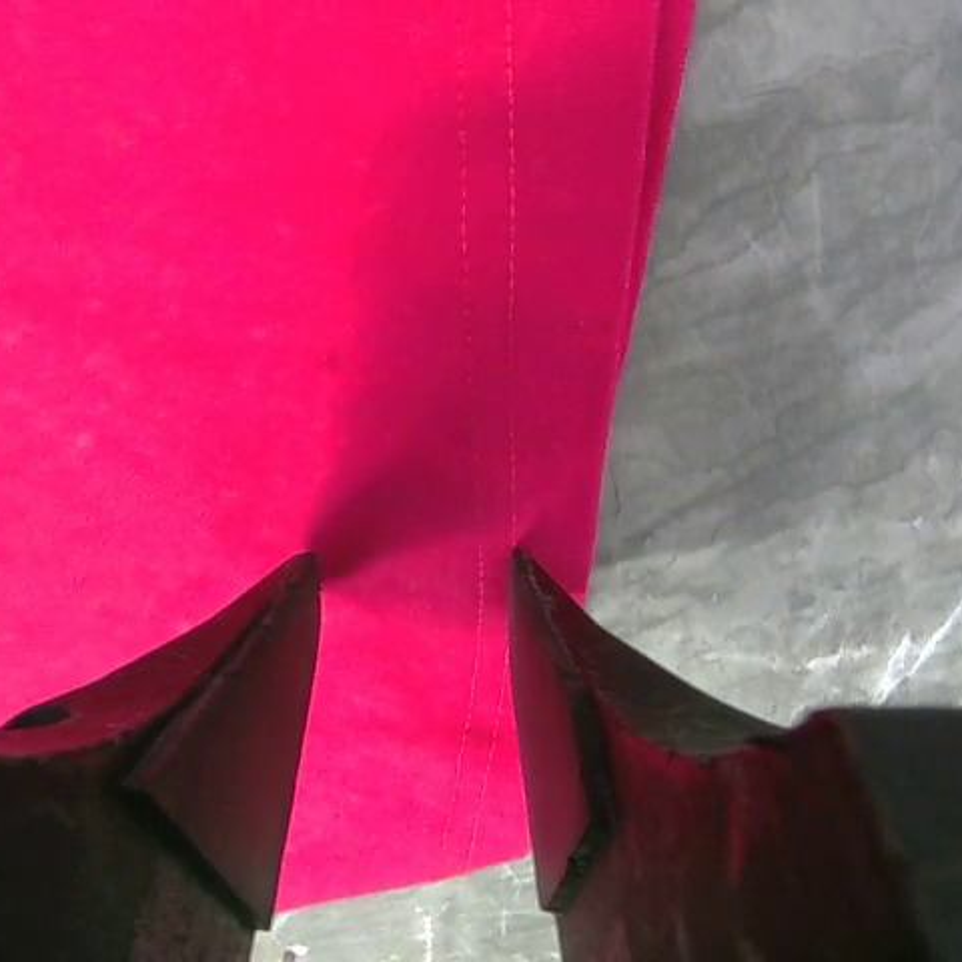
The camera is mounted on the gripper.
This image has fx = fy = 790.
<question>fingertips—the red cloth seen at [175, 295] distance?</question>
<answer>65 millimetres.</answer>
